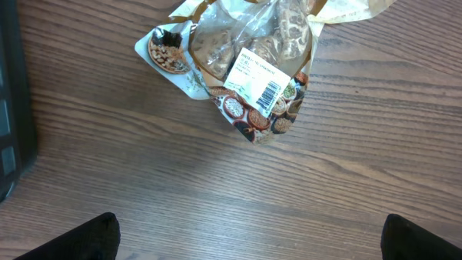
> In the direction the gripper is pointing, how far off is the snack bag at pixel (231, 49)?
5.4 inches along the approach axis.
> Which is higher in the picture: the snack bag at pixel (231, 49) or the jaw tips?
In the picture, the snack bag at pixel (231, 49) appears higher than the jaw tips.
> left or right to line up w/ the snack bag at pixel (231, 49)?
I'm going with left.
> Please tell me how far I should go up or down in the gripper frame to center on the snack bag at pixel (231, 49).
It's 1.9 inches up.
